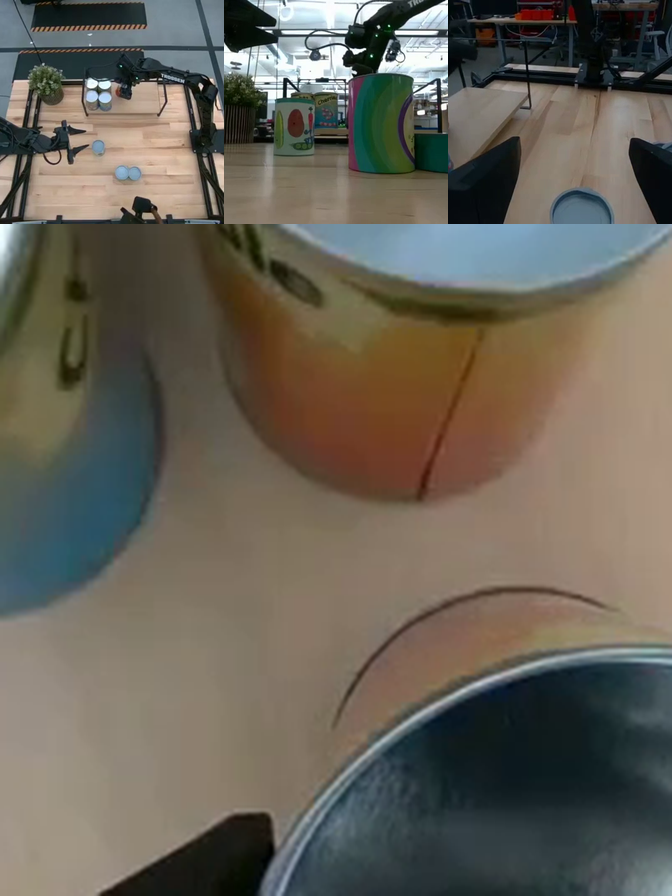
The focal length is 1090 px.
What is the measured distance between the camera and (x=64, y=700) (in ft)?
0.675

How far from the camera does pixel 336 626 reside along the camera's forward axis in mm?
208

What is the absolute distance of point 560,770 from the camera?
0.089m

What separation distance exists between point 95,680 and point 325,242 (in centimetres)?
11.5

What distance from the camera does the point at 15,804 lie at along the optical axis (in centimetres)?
20.3

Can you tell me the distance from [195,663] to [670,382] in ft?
0.356

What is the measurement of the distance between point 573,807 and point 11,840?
0.461 feet

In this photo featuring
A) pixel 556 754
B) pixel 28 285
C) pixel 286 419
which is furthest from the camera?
pixel 286 419

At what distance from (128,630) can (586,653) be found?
0.434 ft

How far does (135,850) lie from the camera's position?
0.202 metres

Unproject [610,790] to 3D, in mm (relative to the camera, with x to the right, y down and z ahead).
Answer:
(23, 19, 88)

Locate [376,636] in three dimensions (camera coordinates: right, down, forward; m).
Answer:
(0.008, 0.015, 0.208)

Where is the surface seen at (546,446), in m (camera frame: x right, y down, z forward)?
(0.042, -0.022, 0.213)

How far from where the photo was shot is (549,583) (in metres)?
0.209

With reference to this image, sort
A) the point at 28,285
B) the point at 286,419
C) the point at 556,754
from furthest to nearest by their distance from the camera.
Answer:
the point at 286,419 > the point at 28,285 > the point at 556,754

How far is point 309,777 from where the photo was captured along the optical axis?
0.203 m

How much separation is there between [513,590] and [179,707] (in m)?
0.066

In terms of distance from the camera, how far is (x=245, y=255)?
13.0 cm

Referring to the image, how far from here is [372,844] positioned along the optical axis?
3.52 inches

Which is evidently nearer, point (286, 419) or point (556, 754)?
point (556, 754)

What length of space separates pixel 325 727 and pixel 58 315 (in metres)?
0.096

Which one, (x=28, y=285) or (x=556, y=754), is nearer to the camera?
(x=556, y=754)
